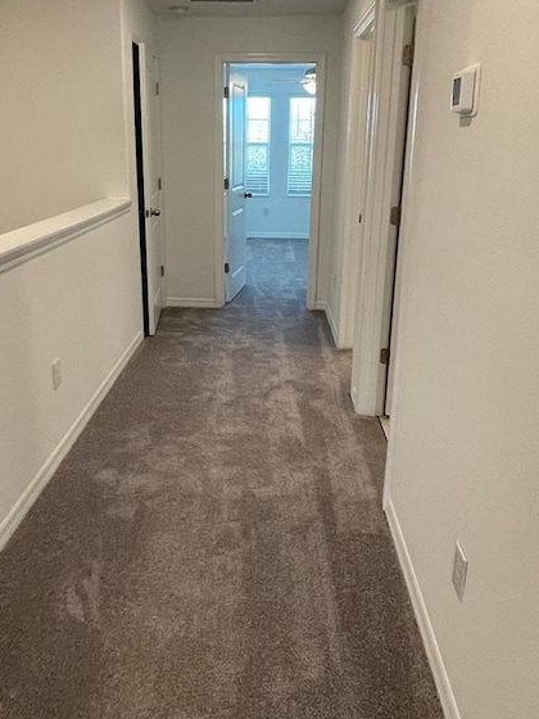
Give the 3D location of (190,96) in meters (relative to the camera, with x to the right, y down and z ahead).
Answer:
(-0.64, -2.14, 4.37)

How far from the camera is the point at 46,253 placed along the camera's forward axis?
2.31 m

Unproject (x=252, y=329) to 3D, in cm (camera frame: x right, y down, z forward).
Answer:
(-14, -25, 441)

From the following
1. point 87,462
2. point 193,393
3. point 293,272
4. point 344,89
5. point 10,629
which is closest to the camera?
point 10,629

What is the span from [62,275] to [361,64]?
7.41 ft

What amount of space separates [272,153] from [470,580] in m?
7.13

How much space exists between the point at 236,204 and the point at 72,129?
5.92ft

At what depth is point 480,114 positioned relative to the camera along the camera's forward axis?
1264 mm

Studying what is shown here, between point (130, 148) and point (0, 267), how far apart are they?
6.45 ft

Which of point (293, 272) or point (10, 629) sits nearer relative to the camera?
point (10, 629)

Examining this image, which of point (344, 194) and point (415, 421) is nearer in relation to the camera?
point (415, 421)

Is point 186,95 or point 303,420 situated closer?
point 303,420

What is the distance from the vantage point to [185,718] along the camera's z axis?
1493 mm

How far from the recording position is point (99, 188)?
3556mm

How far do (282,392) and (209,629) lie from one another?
5.67ft

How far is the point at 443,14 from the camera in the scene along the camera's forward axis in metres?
1.54

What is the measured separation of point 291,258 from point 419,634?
559 centimetres

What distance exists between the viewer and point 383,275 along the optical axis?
110 inches

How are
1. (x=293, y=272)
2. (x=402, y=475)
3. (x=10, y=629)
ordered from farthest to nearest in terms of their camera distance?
(x=293, y=272) → (x=402, y=475) → (x=10, y=629)

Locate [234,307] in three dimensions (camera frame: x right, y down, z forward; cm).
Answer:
(-32, -47, 495)

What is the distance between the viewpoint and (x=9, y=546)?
206cm

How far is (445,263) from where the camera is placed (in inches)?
60.5

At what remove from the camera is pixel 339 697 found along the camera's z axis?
1.55m
